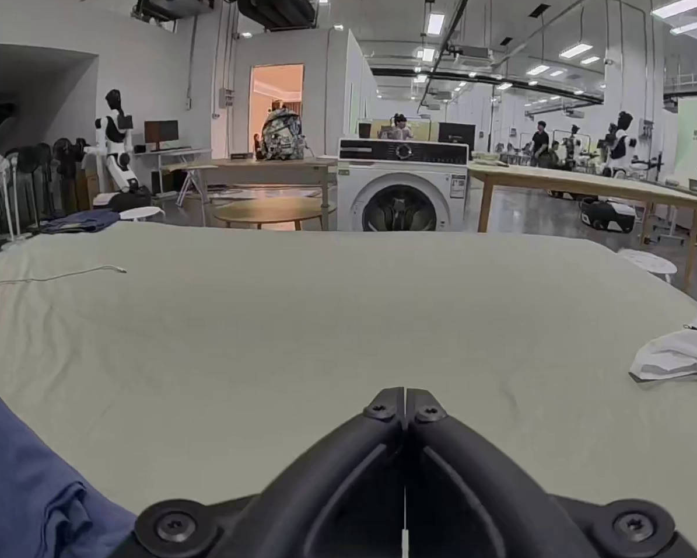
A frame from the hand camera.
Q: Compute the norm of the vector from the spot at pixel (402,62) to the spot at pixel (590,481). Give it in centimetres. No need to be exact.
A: 920 centimetres
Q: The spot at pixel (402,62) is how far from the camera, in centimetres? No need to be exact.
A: 728 centimetres
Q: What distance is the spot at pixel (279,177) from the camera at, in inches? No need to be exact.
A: 63 inches
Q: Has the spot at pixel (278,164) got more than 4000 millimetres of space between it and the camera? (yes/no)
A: no
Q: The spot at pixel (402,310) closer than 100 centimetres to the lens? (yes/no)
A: yes
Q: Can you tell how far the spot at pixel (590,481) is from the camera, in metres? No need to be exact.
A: 0.21 metres
